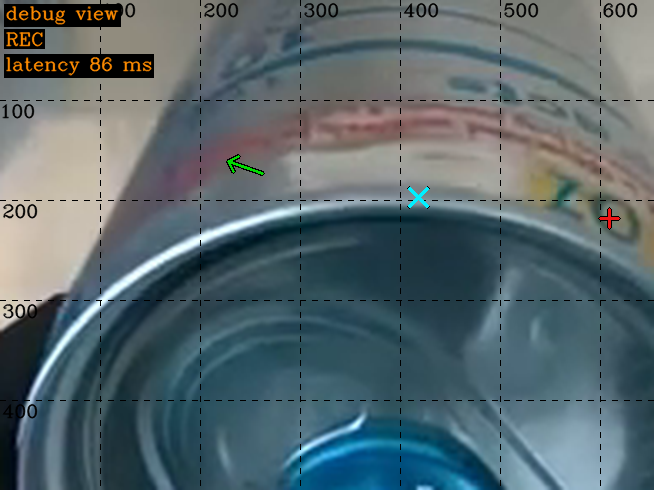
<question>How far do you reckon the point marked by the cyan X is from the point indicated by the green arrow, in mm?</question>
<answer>15 millimeters</answer>
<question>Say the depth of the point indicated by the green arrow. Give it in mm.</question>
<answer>76 millimeters</answer>
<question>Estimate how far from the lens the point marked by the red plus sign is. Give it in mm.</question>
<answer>72 millimeters</answer>
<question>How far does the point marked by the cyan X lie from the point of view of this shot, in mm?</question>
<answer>69 millimeters</answer>
